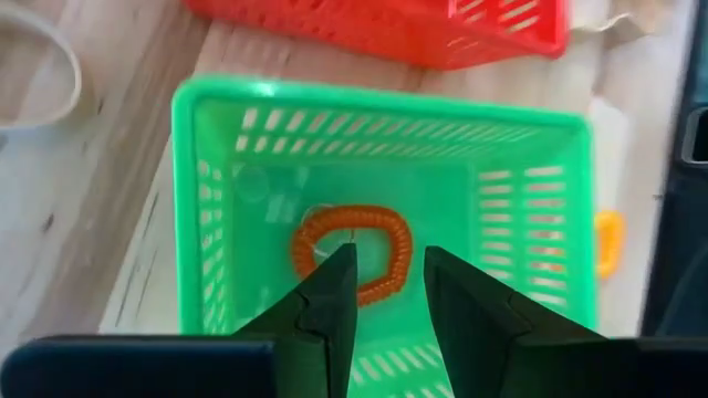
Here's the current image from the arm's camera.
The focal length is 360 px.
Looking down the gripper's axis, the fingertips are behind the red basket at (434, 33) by 4.6 centimetres.
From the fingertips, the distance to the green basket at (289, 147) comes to 6.1 centimetres.
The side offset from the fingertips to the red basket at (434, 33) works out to 1.8 centimetres right.
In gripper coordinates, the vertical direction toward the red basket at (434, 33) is up.
